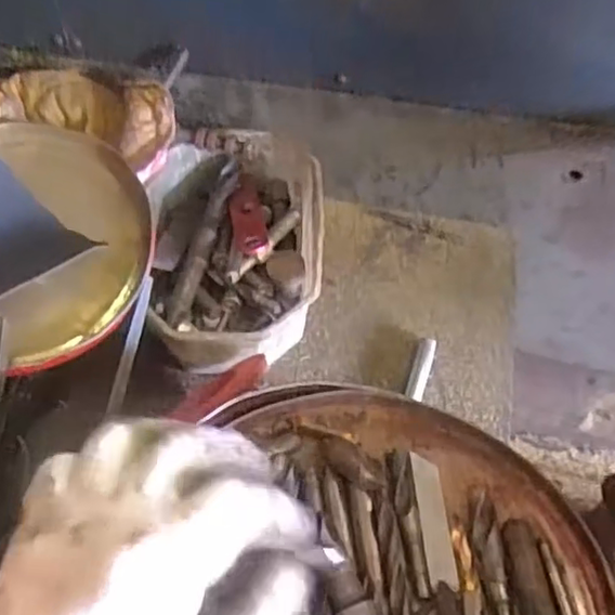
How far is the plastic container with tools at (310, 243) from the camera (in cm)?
47.5
